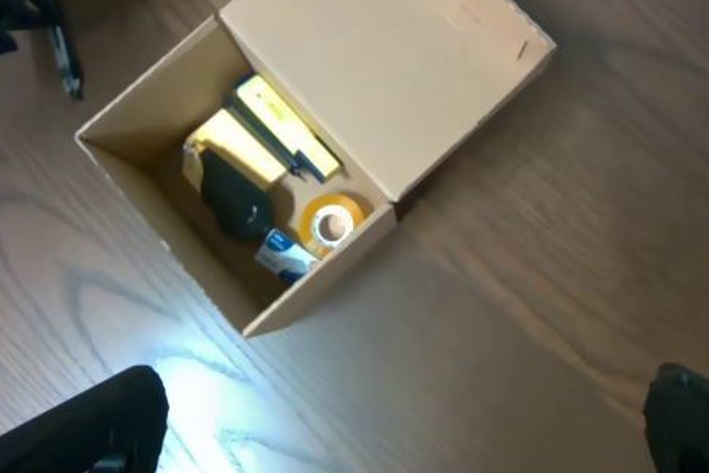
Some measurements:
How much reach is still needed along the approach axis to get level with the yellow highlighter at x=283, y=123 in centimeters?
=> 33.9 centimeters
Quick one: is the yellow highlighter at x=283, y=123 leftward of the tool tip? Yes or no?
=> yes
